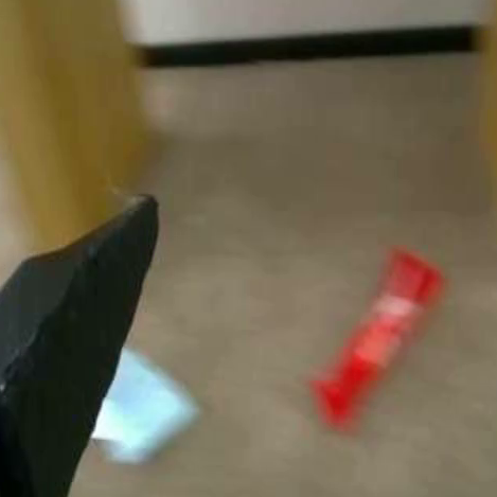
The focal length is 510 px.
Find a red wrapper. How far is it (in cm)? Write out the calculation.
Location: (378, 333)
Edge pixels: (327, 421), (424, 260)
Size in pixels = sqrt((424 - 327)**2 + (421 - 260)**2) = 188 px
Real size ~ 22.5 cm
Depth = focal length * real size / size in pixels = 510 * 22.5 / 188 = 61.0 cm
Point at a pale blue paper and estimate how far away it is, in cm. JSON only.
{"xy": [141, 405], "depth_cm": 60.0}
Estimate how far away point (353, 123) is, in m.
1.035
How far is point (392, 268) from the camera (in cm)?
72.4
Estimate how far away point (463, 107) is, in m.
1.039
